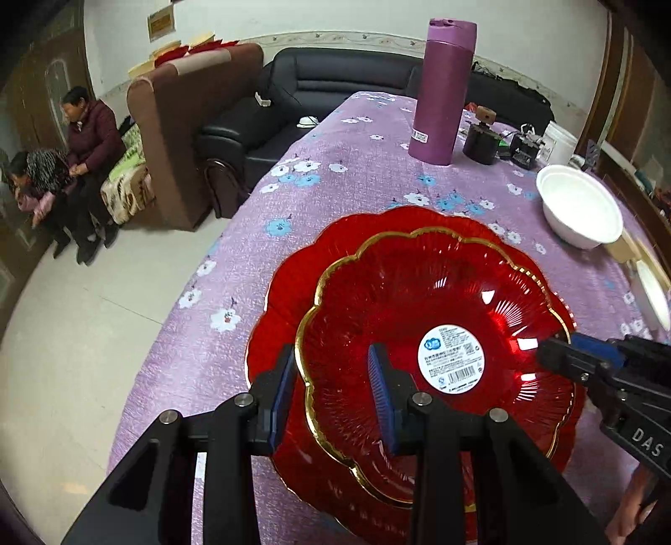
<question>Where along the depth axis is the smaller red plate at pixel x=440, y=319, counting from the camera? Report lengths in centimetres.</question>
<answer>15.4 centimetres</answer>
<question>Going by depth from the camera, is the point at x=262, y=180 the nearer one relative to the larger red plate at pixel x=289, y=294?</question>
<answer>no</answer>
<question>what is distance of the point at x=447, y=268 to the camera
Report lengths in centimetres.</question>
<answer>16.0 centimetres</answer>
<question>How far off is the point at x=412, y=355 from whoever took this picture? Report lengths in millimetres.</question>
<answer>143 millimetres</answer>
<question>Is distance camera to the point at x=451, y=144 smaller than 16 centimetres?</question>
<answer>no</answer>
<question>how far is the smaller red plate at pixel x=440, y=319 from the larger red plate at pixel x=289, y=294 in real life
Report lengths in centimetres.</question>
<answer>9.6 centimetres</answer>
